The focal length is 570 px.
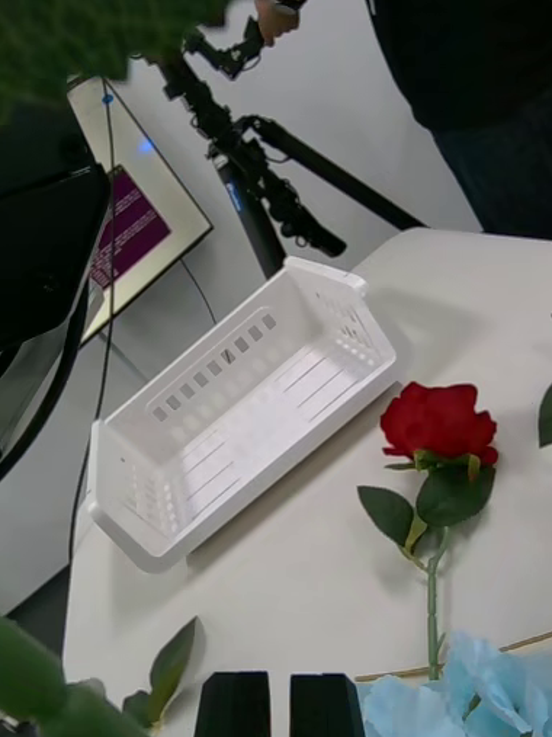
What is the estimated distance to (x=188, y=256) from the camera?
216.6 cm

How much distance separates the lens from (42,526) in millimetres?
2442

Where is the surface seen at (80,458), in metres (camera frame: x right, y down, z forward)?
(-0.825, 0.382, 2.381)

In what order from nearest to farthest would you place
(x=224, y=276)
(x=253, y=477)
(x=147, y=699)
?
1. (x=147, y=699)
2. (x=253, y=477)
3. (x=224, y=276)

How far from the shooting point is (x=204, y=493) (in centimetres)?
67.9

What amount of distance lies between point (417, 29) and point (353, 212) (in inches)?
54.06

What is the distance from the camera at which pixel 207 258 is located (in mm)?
2188

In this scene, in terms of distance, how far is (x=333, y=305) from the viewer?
2.286 ft

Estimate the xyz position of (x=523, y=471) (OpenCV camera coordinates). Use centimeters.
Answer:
(18.5, 7.7, 42.3)

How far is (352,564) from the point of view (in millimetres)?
456

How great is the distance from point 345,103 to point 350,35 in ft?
0.70

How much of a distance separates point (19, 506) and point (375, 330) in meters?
2.24

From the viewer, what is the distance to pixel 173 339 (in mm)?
2246

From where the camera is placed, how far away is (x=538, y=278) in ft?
2.00

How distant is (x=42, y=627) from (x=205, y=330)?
140.1 centimetres

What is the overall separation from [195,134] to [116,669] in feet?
6.21

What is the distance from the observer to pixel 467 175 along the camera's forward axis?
107.2 centimetres

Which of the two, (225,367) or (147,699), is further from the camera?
(225,367)

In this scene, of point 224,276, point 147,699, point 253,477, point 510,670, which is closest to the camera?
point 510,670

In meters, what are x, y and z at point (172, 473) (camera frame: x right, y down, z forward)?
(-0.142, 0.144, 0.774)

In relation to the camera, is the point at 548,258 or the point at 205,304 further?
the point at 205,304

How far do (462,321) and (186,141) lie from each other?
1.69 m

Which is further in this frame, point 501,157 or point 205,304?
point 205,304
